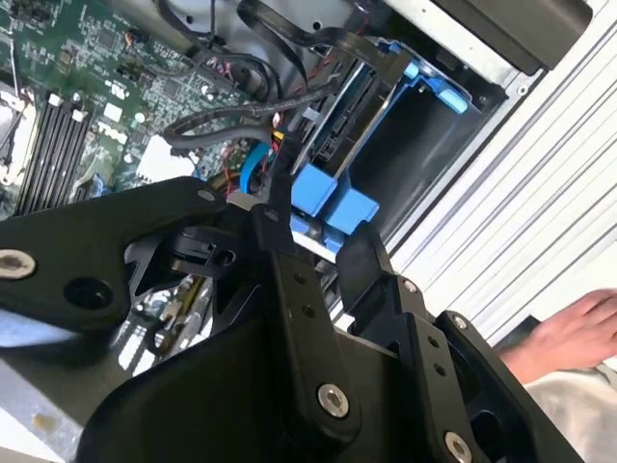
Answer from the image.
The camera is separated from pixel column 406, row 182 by 0.25 meters.
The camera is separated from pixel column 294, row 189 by 0.22 meters.
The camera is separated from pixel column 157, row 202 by 0.10 meters.
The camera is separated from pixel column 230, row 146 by 0.34 meters.
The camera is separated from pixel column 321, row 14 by 0.23 meters.
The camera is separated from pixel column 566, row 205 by 0.39 meters.
